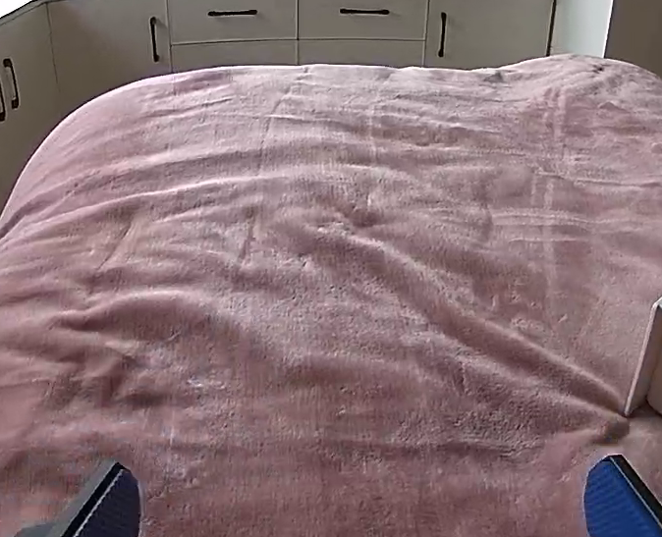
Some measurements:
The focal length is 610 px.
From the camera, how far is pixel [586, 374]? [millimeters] 360 mm
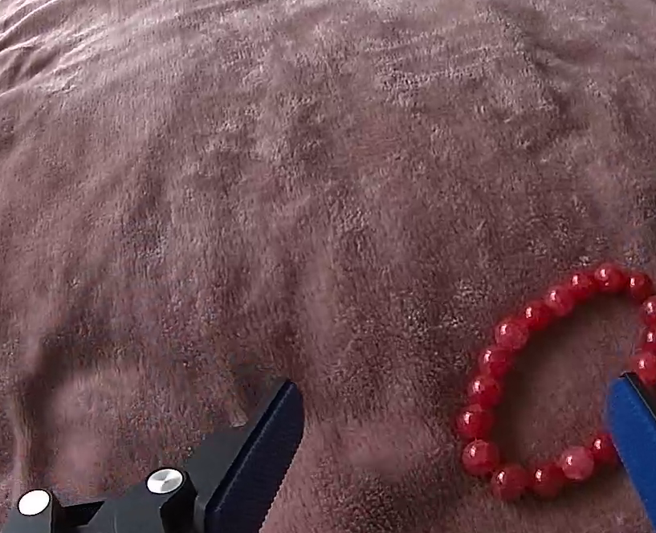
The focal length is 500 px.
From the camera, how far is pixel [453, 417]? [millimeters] 128 mm
